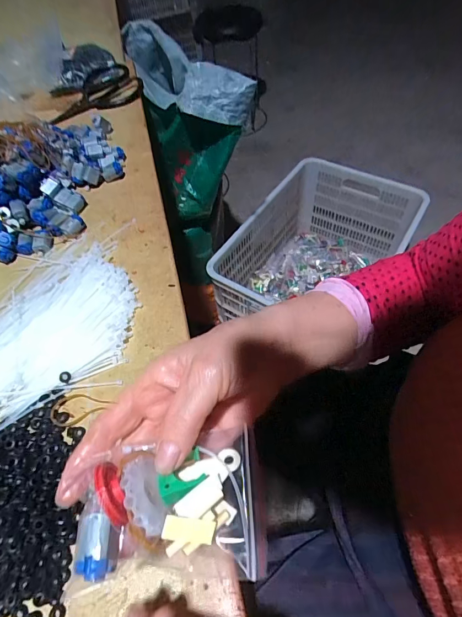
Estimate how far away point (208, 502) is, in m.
0.191
